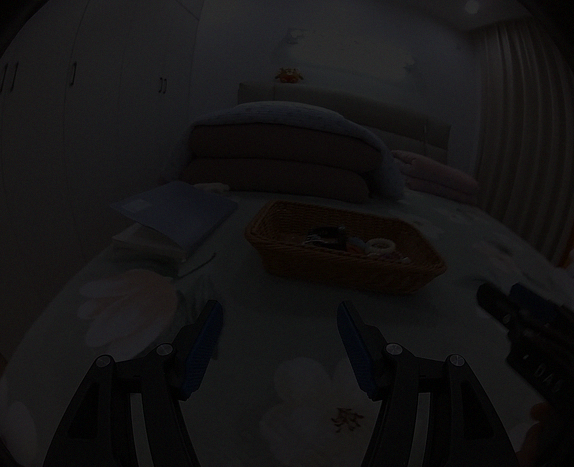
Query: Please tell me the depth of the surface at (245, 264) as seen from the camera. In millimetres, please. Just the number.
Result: 331
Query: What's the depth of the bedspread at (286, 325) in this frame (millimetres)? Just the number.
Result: 234
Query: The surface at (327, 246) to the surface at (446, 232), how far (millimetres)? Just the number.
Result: 503
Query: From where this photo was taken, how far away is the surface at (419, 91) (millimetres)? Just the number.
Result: 1533
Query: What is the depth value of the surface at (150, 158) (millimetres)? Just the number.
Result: 1296
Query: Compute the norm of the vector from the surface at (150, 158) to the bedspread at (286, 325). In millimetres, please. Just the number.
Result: 1548
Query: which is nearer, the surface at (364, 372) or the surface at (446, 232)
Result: surface at (364, 372)
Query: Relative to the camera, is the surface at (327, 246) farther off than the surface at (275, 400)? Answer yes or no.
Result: Yes.
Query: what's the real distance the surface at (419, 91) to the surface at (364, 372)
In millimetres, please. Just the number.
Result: 2340
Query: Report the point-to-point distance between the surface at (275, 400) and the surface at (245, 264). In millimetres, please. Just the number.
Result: 209
